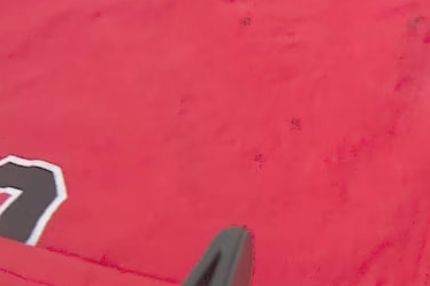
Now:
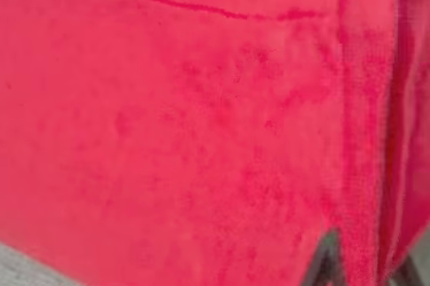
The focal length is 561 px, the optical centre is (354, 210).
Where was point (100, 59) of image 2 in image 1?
out of view
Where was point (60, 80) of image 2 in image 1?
out of view
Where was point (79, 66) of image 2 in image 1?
out of view
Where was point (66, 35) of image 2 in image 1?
out of view
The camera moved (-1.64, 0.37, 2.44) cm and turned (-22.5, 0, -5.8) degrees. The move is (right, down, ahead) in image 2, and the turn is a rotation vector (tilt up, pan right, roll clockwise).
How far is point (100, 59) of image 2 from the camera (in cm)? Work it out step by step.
In image 1: out of view, so can't triangulate
Depth ≈ 14.8 cm
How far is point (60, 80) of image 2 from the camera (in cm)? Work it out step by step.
In image 1: out of view, so can't triangulate
Depth ≈ 14.8 cm
